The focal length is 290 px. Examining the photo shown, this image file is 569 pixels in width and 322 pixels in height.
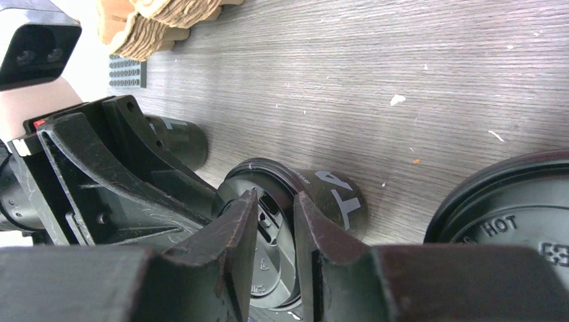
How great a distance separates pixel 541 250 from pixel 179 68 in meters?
0.412

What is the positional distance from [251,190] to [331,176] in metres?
0.092

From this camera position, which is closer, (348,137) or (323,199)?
(323,199)

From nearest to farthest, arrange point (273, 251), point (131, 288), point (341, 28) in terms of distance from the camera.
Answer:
point (131, 288) → point (273, 251) → point (341, 28)

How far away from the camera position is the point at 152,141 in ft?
0.656

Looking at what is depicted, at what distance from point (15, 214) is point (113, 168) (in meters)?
0.076

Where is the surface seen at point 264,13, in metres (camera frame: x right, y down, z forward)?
(-0.017, -0.152, 0.289)

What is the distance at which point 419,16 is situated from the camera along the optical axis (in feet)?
0.644

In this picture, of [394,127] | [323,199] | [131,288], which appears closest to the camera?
[131,288]

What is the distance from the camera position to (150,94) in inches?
18.03

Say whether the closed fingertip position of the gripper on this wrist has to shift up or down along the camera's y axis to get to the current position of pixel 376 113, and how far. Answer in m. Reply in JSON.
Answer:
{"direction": "up", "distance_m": 0.057}

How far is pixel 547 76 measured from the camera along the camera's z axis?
0.156 meters

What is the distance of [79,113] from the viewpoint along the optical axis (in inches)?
6.18

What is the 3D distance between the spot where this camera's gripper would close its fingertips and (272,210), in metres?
0.007

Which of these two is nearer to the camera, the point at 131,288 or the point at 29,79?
the point at 131,288

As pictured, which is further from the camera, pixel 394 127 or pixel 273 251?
pixel 394 127

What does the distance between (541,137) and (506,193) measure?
0.104 meters

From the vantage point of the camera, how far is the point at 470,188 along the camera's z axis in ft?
0.334

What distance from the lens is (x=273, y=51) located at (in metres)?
0.284

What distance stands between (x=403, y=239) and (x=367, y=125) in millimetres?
89

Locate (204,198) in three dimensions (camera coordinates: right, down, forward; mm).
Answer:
(-53, 24, 203)

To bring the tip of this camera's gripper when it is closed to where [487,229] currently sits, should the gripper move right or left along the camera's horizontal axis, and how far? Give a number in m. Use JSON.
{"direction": "right", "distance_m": 0.070}

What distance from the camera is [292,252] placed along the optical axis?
0.148 meters

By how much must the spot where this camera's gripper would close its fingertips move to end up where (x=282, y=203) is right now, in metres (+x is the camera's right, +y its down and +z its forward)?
(0.004, 0.002, 0.002)

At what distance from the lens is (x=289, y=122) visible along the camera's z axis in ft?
0.906

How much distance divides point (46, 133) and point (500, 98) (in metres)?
0.249

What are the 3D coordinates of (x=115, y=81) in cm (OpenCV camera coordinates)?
(-30.8, -15.4, 53.5)
